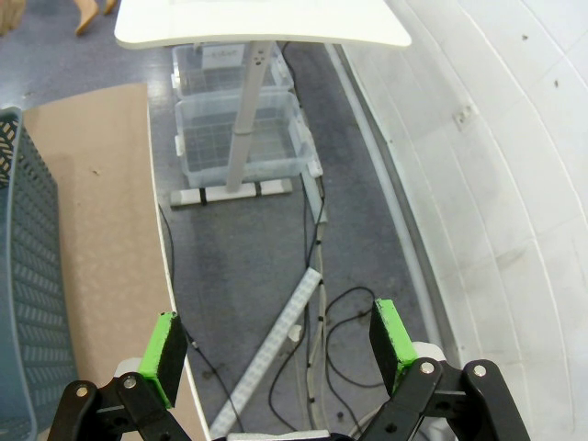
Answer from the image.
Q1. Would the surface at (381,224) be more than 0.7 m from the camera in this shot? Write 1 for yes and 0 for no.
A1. 1

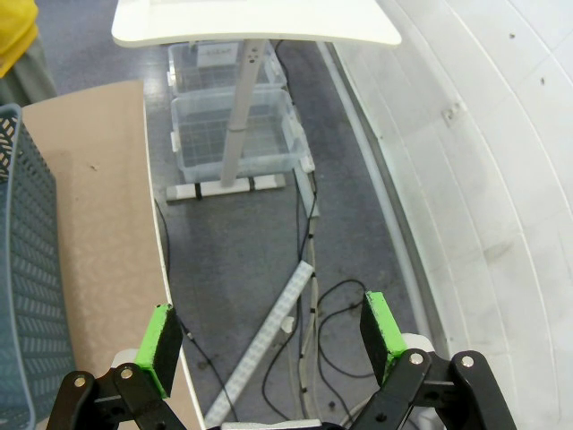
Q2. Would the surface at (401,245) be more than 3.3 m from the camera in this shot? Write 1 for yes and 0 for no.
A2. 0

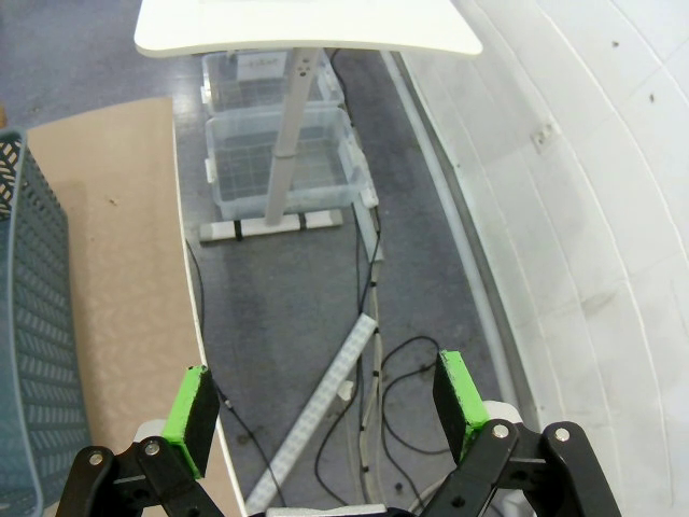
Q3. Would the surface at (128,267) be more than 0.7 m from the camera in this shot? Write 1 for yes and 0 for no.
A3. 0

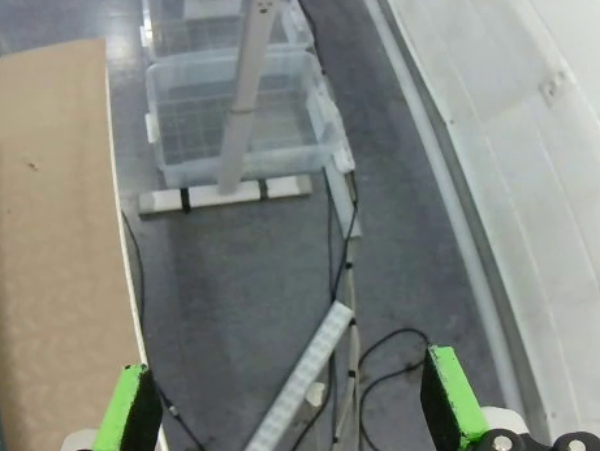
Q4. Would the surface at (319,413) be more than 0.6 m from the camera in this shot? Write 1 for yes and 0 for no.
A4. 1

